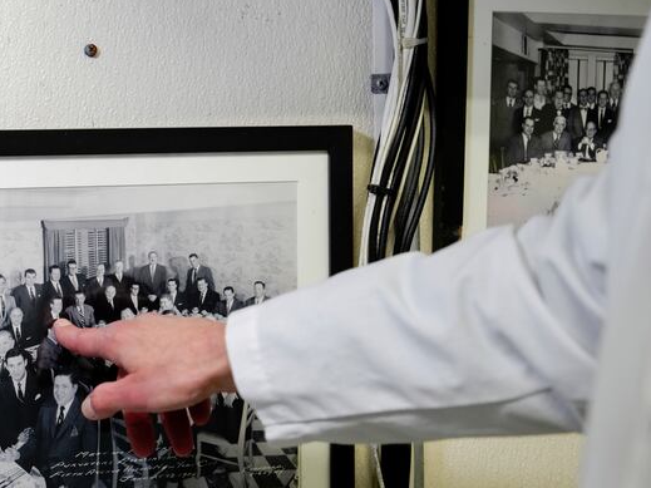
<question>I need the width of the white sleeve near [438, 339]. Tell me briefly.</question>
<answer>The real width of the white sleeve near [438, 339] is roughly 181mm.</answer>
